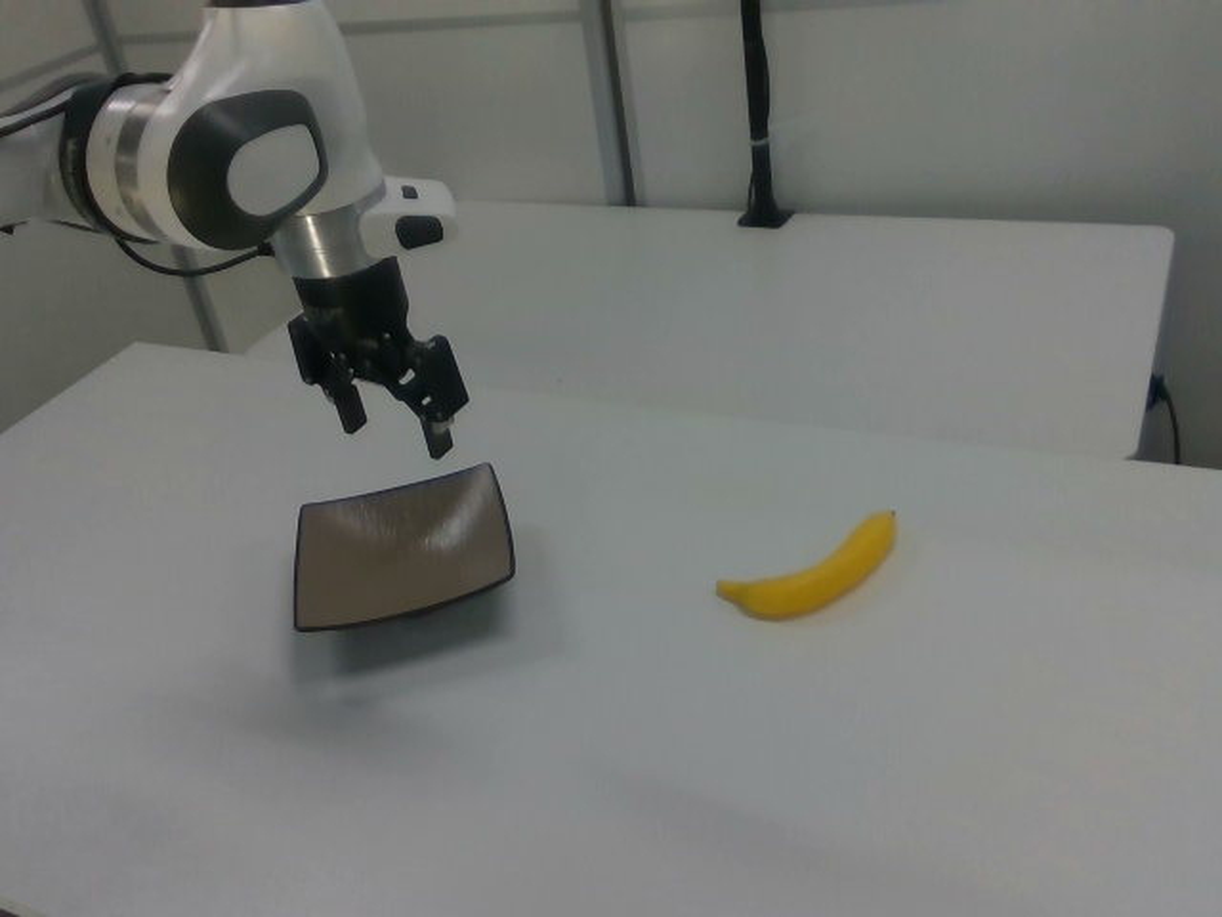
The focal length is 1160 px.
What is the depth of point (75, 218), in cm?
73.1
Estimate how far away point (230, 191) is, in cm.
67.6
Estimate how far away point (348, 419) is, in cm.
94.2
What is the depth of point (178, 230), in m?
0.687
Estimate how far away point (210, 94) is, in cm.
67.7
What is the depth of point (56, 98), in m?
0.719
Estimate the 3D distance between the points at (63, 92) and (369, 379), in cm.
28.1
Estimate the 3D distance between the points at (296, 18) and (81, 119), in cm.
14.4
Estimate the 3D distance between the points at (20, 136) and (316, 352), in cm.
27.6
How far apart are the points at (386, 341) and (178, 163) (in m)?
0.219
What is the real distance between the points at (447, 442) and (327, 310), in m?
0.142
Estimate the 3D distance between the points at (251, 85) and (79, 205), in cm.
13.5
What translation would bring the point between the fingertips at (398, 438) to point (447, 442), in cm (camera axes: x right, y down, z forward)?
4.5, 0.4, -3.3
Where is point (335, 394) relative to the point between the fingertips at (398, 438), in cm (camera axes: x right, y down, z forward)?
-5.0, -3.5, -0.2
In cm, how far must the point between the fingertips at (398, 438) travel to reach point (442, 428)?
6.2
